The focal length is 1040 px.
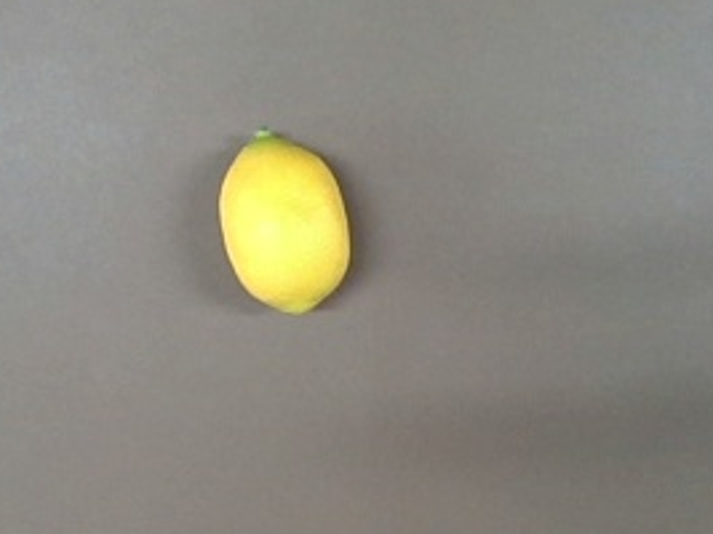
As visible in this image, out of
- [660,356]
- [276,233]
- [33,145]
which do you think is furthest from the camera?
[660,356]

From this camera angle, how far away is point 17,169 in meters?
0.543

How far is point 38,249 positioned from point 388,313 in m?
0.192

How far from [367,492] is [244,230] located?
169mm

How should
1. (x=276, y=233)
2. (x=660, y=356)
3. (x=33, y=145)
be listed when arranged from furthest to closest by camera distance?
(x=660, y=356), (x=33, y=145), (x=276, y=233)

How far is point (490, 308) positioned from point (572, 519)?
12.9 cm

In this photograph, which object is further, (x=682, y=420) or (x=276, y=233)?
(x=682, y=420)

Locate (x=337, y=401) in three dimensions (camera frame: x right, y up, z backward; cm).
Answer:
(-1.1, -7.5, -56.6)

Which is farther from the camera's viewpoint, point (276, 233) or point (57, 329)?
point (57, 329)

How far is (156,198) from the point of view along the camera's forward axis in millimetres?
550

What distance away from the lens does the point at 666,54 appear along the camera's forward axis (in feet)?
1.858

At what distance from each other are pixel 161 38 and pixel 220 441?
21.7 cm

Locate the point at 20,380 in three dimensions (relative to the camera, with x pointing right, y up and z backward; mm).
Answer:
(-185, -62, -551)

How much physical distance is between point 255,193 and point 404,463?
176 mm

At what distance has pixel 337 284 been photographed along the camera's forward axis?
52.8cm

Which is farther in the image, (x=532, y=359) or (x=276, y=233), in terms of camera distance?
(x=532, y=359)

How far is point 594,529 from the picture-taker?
1.909 ft

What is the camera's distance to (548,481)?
1.896 ft

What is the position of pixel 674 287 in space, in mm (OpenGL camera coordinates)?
(170, -12, -576)

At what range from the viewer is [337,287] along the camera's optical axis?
1.842ft

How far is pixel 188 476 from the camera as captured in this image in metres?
0.562

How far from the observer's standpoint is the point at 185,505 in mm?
563

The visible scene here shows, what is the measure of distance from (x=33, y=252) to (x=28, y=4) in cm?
12.9
